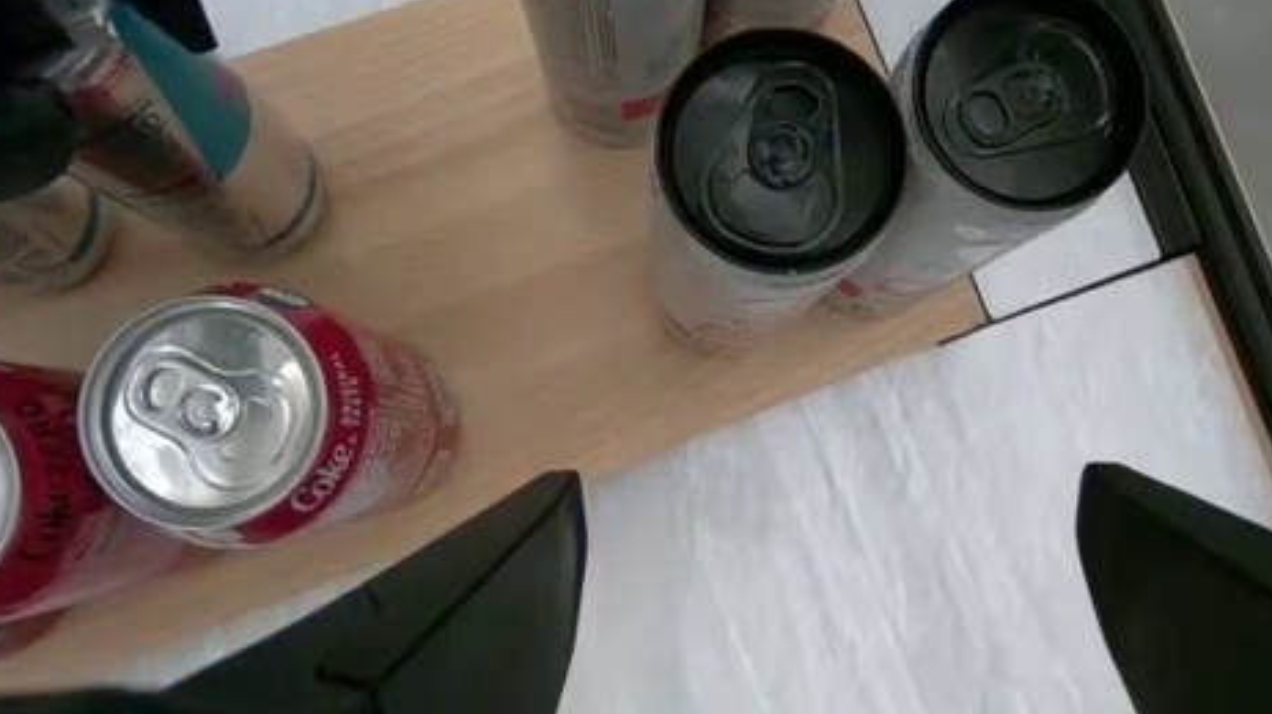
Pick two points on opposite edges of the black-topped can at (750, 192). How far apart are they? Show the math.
True size ≈ 5.1 cm
Edges: (655, 192), (896, 192)
Size in pixels = 896 − 655 = 241 px
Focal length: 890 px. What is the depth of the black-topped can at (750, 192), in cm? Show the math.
Depth = focal length × true size / size in pixels = 890 × 5.1 / 241 = 18.8 cm
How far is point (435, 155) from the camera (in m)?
0.33
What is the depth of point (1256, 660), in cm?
7.5
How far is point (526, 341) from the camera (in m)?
0.33
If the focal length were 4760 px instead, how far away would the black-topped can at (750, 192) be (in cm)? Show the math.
Depth = focal length × true size / size in pixels = 4760 × 5.1 / 241 = 100.7 cm
